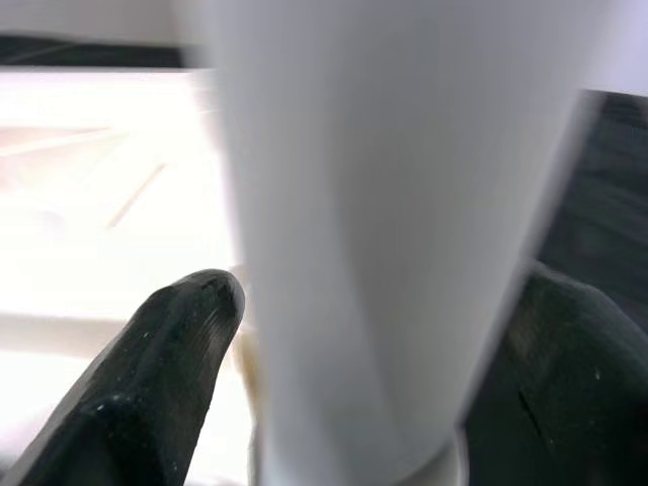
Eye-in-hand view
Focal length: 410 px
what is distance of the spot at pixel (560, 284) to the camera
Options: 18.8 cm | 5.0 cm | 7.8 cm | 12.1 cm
7.8 cm
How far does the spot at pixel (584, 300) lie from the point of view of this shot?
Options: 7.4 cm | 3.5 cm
7.4 cm
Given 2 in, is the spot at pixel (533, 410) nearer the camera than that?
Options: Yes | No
No
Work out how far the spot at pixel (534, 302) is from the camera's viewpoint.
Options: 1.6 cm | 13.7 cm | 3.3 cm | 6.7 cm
6.7 cm
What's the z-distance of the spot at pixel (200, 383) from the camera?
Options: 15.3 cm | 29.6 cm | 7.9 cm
7.9 cm
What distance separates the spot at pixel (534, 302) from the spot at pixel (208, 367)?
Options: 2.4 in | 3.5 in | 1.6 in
2.4 in
